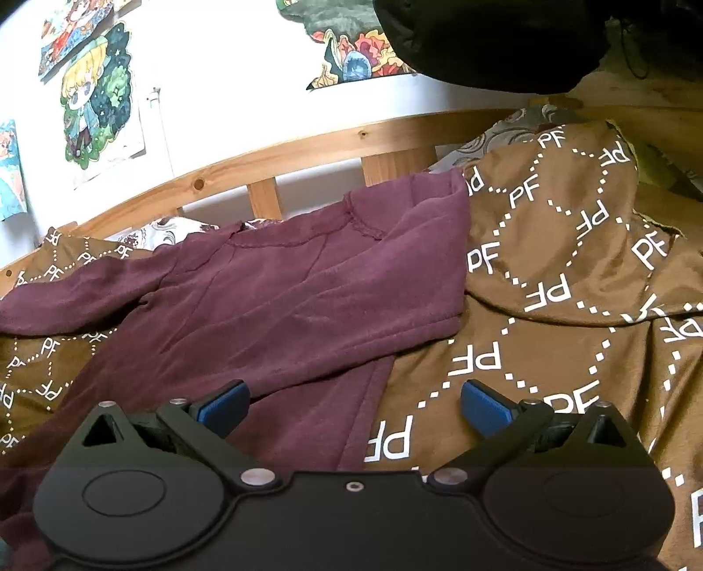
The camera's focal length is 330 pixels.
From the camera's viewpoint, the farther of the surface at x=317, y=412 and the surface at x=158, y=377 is the surface at x=158, y=377.
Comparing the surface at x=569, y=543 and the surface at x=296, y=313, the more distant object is the surface at x=296, y=313.
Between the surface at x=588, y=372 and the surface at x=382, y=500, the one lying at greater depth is the surface at x=588, y=372.
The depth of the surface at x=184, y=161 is 21 inches.
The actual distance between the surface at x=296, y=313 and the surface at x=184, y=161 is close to 19 inches.
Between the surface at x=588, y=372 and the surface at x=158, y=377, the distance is 12 inches.
